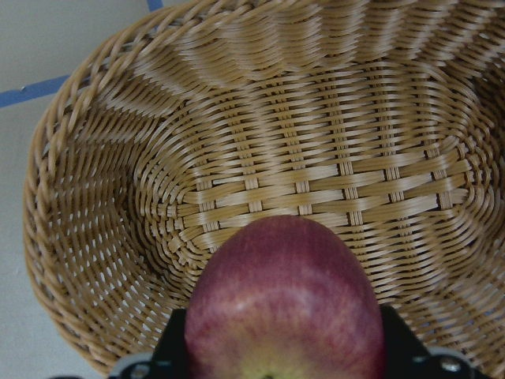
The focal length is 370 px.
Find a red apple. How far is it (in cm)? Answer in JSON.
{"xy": [282, 307], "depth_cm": 11.6}
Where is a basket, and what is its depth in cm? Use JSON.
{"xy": [351, 116], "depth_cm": 24.1}
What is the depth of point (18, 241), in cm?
27.6
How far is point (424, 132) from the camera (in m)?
0.242
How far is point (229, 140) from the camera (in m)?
0.245
